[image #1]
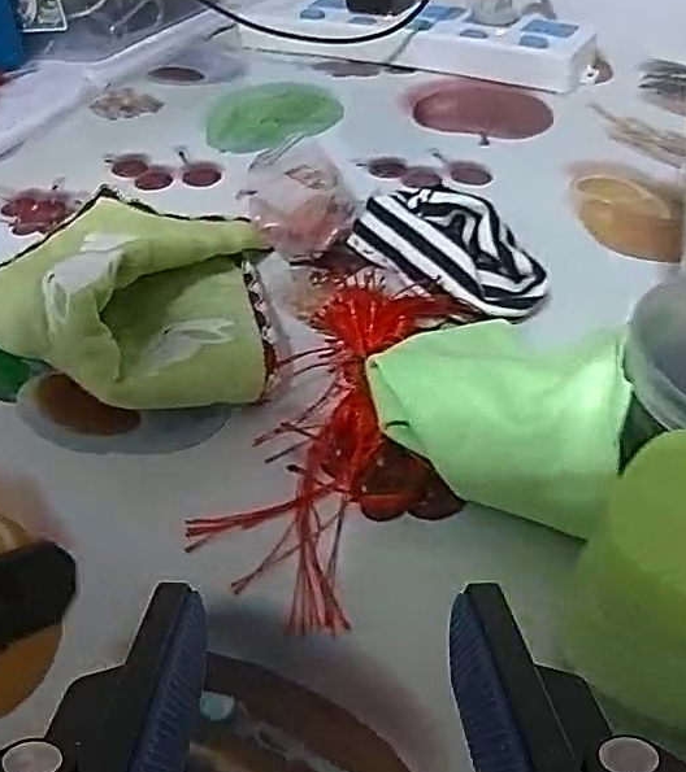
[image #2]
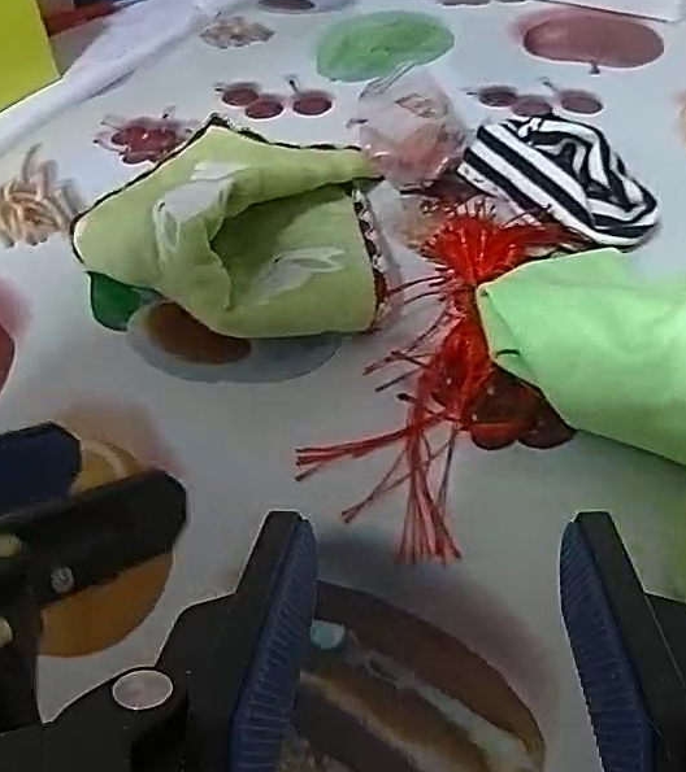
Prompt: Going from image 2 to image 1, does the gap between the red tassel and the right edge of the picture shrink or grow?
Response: grow

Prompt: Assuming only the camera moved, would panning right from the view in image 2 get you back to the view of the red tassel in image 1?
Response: yes

